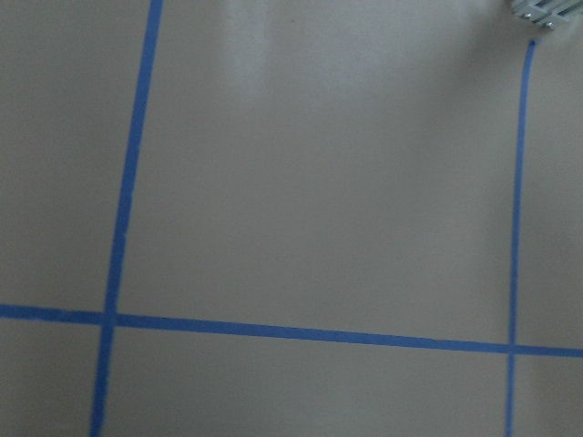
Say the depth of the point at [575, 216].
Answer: 50.9 centimetres
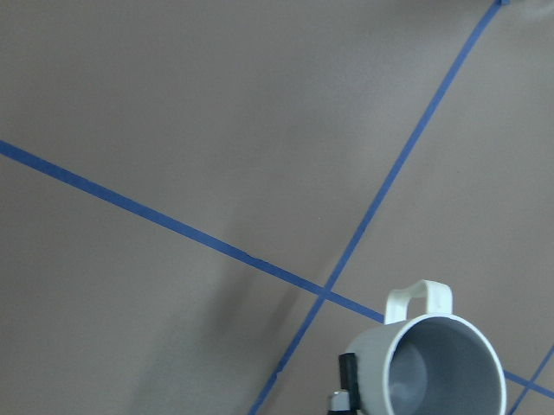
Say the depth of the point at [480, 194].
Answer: 46.3 centimetres
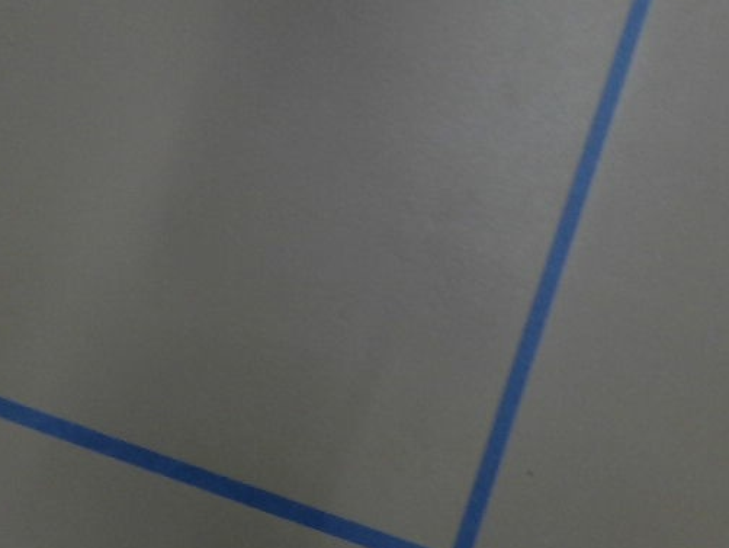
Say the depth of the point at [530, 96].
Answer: 40.1 centimetres
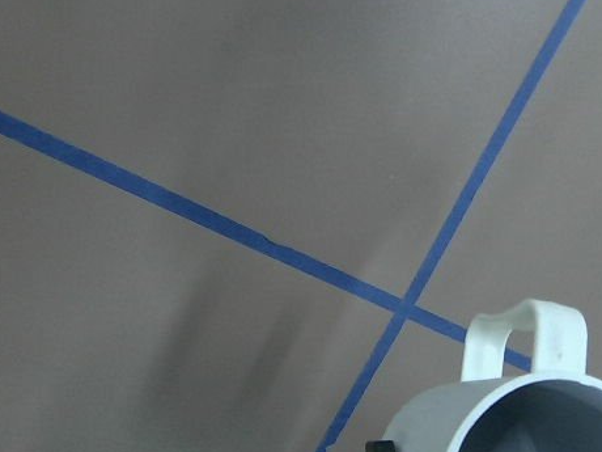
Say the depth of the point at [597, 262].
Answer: 39.7 centimetres
